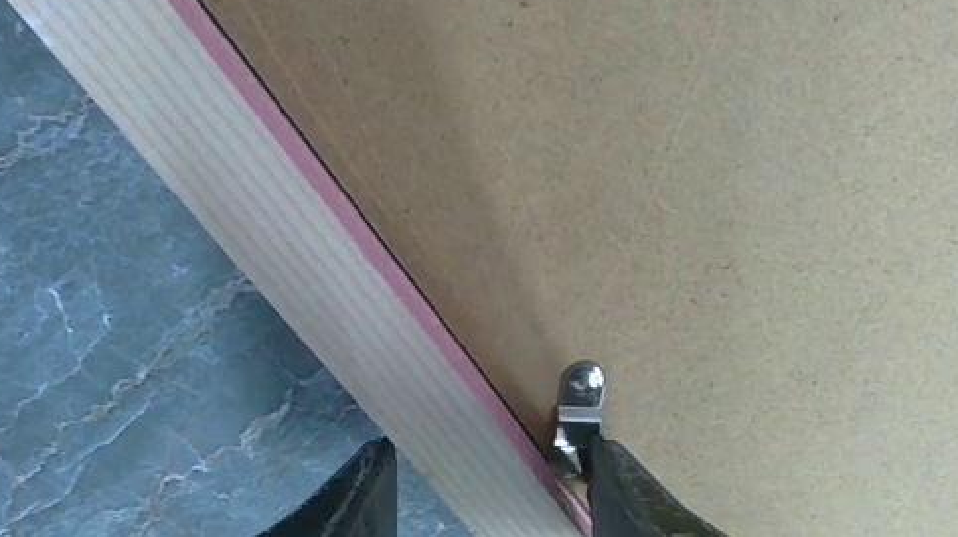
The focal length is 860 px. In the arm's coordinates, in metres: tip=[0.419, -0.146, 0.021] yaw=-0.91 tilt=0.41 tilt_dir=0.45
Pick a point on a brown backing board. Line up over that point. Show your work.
Brown backing board: pixel (850, 151)
Going straight down, the gripper lands at: (494, 458)
Error right in the picture: about 0.054 m
Error up in the picture: about 0.053 m
Picture right, in the arm's axes = (cos(yaw), sin(yaw)) = (cos(-0.91), sin(-0.91)) = (0.614, -0.790)
Picture up, in the arm's axes = (-sin(yaw), cos(yaw)) = (0.790, 0.614)
Move = error right * picture right + error up * picture up = 0.054 * (0.614, -0.790) + 0.053 * (0.790, 0.614) = (0.075, -0.010) m
Goal = tip + move = (0.419, -0.146) + (0.075, -0.010) = (0.494, -0.156) m
Length of the move = sqrt(0.075^2 + (-0.010)^2) = 0.076 m
Lined up to begin with (within 0.02 m)? 0.076 >= 0.02, so no
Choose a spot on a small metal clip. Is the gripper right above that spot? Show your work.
Small metal clip: pixel (581, 393)
Going straight down, the gripper lands at: (494, 458)
Error right in the picture: about 0.014 m
Error up in the picture: about 0.013 m
Picture right, in the arm's axes = (cos(yaw), sin(yaw)) = (cos(-0.91), sin(-0.91)) = (0.614, -0.790)
Picture up, in the arm's axes = (-sin(yaw), cos(yaw)) = (0.790, 0.614)
Move = error right * picture right + error up * picture up = 0.014 * (0.614, -0.790) + 0.013 * (0.790, 0.614) = (0.019, -0.003) m
Goal = tip + move = (0.419, -0.146) + (0.019, -0.003) = (0.438, -0.149) m
Length of the move = sqrt(0.019^2 + (-0.003)^2) = 0.019 m
Lined up (within 0.02 m)? 0.019 < 0.02, so yes
